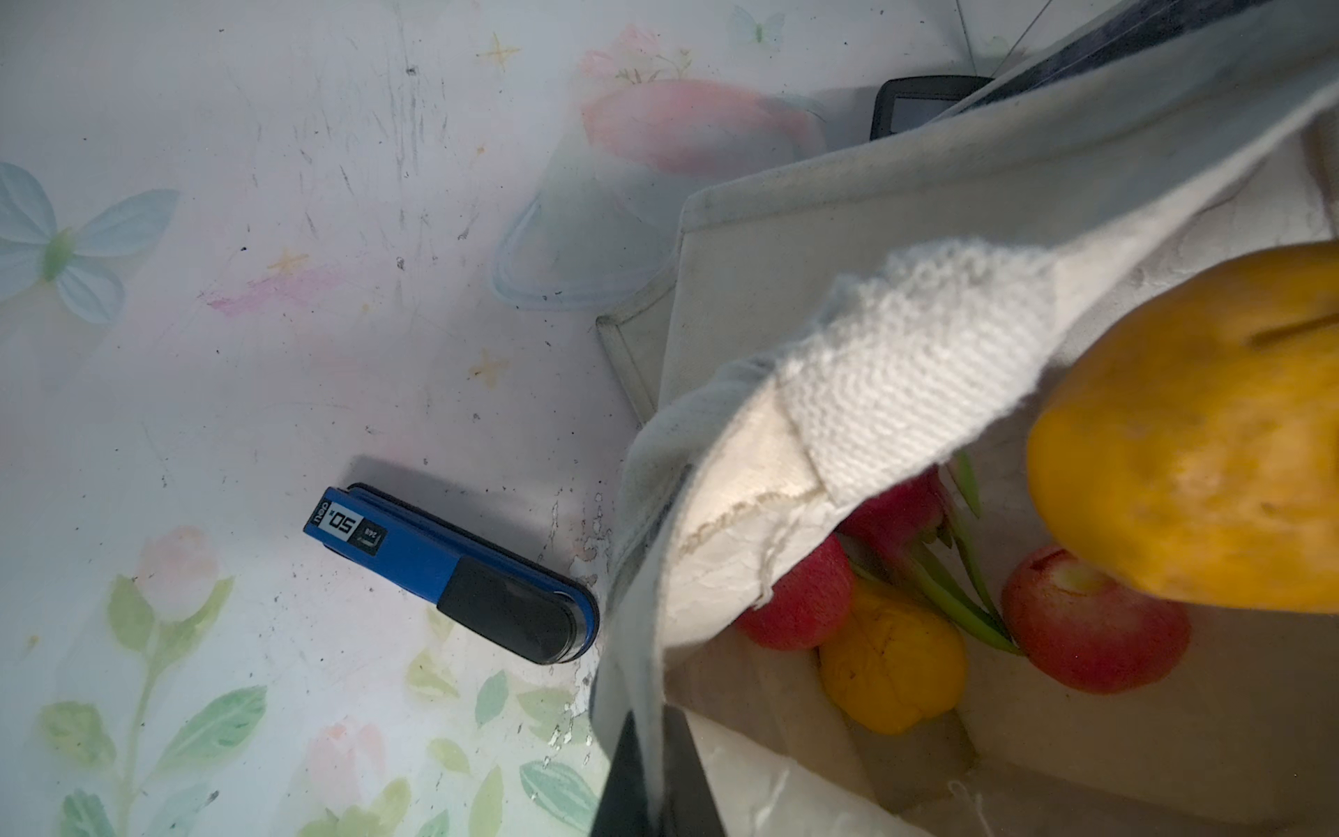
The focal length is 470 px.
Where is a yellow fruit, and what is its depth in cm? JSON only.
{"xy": [895, 658], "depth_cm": 19.4}
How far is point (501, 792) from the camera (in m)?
0.24
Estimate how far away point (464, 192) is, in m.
0.30
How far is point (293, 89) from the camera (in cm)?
30.6
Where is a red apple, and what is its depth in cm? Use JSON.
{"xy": [1099, 635], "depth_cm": 17.0}
